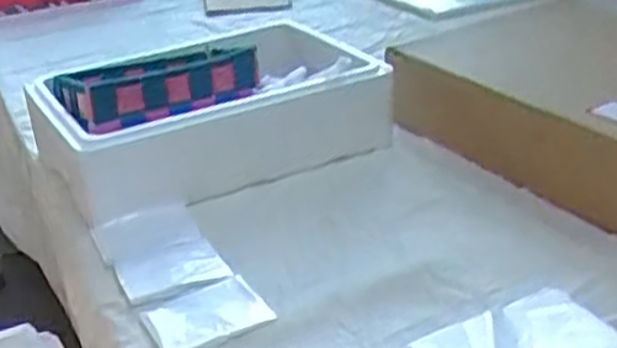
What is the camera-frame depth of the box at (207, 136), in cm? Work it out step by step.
Opposite edges: (38, 158), (390, 72)
Real span parallel to the image plane ≈ 36.6 cm
Span in the image = √((390 - 38)² + (158 - 72)²) = 362 px
Focal length ≈ 840 px
Distance = focal length × real span / span in the image = 840 × 36.6 / 362 = 84.9 cm
